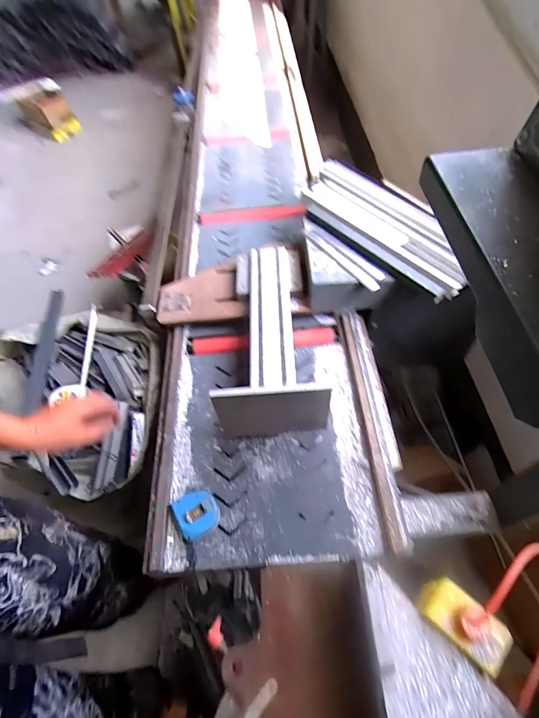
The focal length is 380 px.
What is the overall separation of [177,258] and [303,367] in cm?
79.2

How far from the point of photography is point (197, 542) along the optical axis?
0.606m

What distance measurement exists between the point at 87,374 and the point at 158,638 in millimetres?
855

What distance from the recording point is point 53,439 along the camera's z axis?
0.501m

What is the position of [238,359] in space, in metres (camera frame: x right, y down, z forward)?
(-0.065, 0.002, 0.799)

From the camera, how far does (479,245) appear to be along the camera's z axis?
9.74 inches

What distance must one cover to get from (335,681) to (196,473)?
1.154 ft

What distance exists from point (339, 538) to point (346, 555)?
2.6cm

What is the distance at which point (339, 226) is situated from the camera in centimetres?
80.8

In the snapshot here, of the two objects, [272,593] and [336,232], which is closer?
[272,593]

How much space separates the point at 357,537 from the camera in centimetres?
59.7

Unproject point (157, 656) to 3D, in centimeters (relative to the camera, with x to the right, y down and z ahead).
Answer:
(-32.9, 87.3, 112.2)

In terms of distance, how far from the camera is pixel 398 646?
50.2cm

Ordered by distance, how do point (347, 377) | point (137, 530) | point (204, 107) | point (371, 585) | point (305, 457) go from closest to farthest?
point (371, 585)
point (305, 457)
point (347, 377)
point (137, 530)
point (204, 107)

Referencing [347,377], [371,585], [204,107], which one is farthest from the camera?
[204,107]

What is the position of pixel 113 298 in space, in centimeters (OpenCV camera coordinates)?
(-76.7, -29.8, 188.8)

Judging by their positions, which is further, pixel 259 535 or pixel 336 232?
pixel 336 232

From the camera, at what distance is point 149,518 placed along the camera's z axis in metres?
0.627

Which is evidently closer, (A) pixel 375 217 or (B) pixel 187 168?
(A) pixel 375 217

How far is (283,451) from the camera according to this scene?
685mm

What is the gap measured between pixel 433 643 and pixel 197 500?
1.251ft

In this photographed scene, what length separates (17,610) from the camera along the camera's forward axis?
18.24 inches

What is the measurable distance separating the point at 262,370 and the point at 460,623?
449 mm
